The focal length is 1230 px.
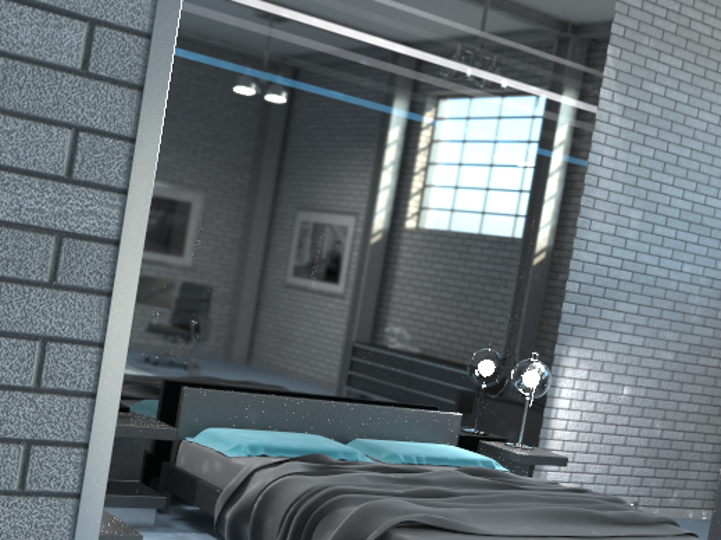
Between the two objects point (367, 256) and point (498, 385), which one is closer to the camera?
point (367, 256)

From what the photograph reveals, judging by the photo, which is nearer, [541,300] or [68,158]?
[68,158]

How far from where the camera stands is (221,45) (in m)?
6.55

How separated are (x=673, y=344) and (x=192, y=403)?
3.88m

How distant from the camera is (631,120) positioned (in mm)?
8334

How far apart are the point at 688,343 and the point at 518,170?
7.10 feet

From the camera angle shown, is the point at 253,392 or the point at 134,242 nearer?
the point at 134,242

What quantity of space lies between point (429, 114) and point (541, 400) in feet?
6.63

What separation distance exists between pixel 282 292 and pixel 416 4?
5.98 ft

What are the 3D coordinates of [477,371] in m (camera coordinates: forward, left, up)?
(7.63, -0.73, -0.63)

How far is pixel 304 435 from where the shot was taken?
260 inches

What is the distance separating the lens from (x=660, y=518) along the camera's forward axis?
18.9 ft

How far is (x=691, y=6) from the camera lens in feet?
28.0

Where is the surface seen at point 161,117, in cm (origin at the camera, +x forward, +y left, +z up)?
(177, 27, 21)

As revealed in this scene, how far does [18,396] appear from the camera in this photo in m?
1.70

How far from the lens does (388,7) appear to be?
7.07 meters

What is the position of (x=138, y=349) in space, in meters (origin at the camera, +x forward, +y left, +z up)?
(6.44, 1.14, -0.41)

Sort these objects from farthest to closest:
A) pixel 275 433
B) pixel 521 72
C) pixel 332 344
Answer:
pixel 521 72 > pixel 332 344 > pixel 275 433

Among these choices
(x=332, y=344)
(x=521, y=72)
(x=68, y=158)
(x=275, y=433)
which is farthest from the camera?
(x=521, y=72)

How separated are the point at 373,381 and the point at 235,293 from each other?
3.43 feet

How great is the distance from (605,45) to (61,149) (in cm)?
668

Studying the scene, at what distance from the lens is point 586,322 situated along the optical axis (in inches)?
326

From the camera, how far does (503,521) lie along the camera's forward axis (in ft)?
17.2
